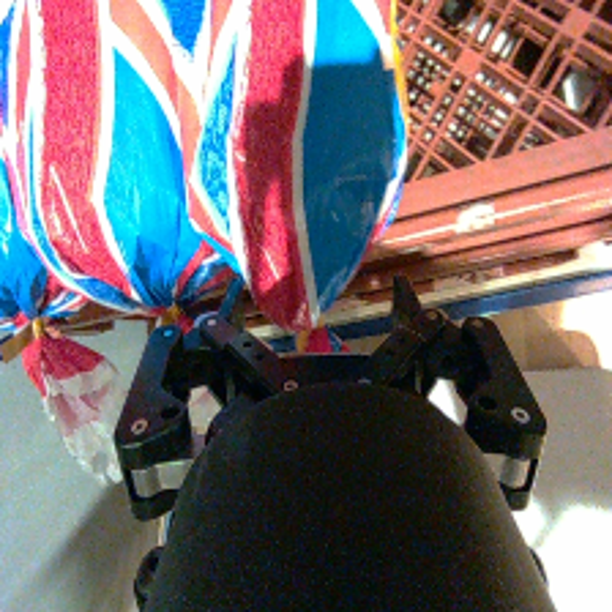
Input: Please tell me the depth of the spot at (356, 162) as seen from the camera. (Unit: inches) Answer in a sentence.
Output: That's 5.8 inches.
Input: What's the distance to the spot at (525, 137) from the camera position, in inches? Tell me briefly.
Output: Maybe 8.9 inches.
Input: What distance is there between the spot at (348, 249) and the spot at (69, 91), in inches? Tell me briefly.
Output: About 5.1 inches.
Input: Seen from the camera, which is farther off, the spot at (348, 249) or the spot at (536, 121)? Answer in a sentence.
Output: The spot at (536, 121) is more distant.
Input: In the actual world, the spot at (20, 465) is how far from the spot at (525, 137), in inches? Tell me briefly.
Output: Around 19.6 inches.
